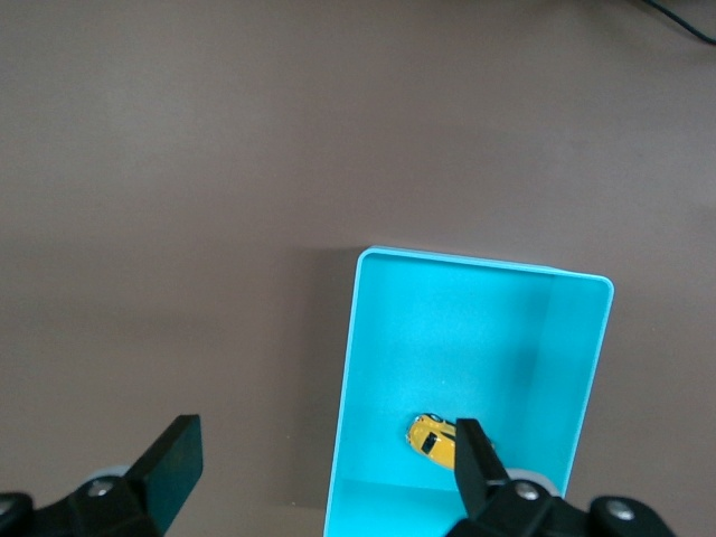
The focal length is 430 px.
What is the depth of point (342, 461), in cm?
54.0
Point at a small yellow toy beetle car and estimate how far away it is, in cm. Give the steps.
Location: (431, 435)
Endpoints: (427, 456), (445, 420)
Size in the image = √((445 − 427)² + (456 − 420)²) = 40 px
Physical size ≈ 4.5 cm
Depth = focal length × physical size / size in the image = 430 × 4.5 / 40 = 48.4 cm
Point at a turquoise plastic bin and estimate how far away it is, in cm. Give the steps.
Location: (493, 341)
Endpoints: (343, 390), (581, 419)
Size in the image = √((581 − 343)² + (419 − 390)²) = 240 px
Physical size ≈ 25.9 cm
Depth = focal length × physical size / size in the image = 430 × 25.9 / 240 = 46.4 cm
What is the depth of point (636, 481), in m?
0.546
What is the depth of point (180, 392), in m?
0.521
